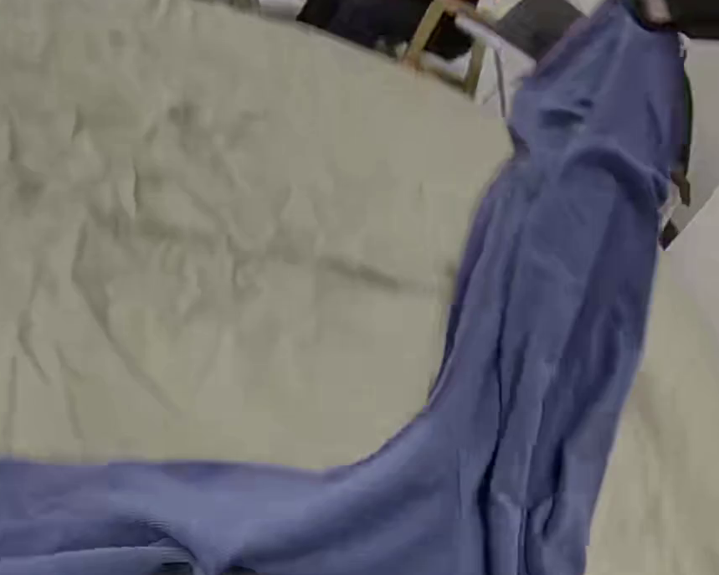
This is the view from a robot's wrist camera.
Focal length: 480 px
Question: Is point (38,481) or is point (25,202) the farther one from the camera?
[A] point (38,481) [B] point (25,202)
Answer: [B] point (25,202)

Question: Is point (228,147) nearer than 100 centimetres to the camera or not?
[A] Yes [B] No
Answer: [A] Yes

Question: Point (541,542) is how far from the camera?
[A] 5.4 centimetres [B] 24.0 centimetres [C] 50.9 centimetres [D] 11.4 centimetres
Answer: [B] 24.0 centimetres

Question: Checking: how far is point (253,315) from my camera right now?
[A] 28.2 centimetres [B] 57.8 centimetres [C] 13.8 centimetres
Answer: [A] 28.2 centimetres

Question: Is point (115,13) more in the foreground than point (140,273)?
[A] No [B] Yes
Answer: [A] No

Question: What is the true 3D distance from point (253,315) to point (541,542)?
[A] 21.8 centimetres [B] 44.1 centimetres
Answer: [A] 21.8 centimetres

